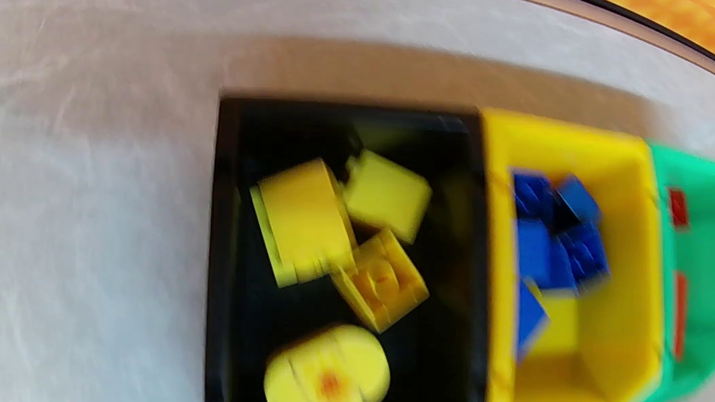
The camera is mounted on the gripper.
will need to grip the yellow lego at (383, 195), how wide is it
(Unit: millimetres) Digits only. 43
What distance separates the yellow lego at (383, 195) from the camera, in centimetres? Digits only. 23.1
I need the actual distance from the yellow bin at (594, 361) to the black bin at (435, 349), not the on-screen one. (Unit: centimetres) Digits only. 12.5
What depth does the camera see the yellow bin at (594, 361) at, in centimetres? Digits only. 23.5
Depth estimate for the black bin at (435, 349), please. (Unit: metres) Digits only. 0.218
